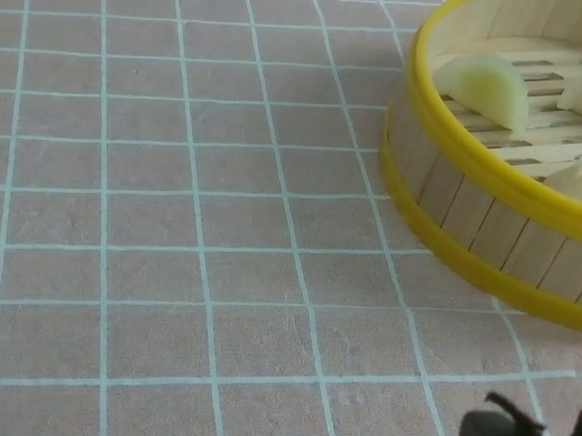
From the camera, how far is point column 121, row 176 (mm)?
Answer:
455
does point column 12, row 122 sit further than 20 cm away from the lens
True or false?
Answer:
true
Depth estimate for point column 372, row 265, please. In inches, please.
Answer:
17.4
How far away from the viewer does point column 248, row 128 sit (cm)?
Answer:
50.3
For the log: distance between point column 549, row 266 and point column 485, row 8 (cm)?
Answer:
18.4
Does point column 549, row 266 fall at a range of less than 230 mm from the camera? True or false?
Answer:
false
